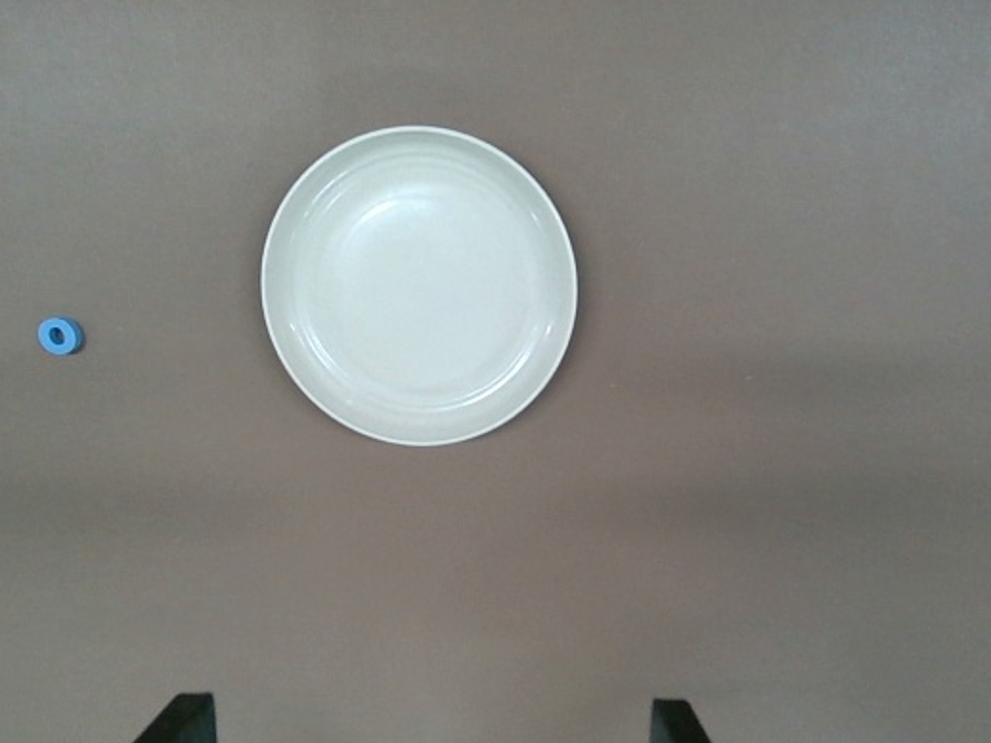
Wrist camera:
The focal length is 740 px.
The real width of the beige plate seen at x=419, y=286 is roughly 20 centimeters.
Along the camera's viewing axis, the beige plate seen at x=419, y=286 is 48 centimeters out.
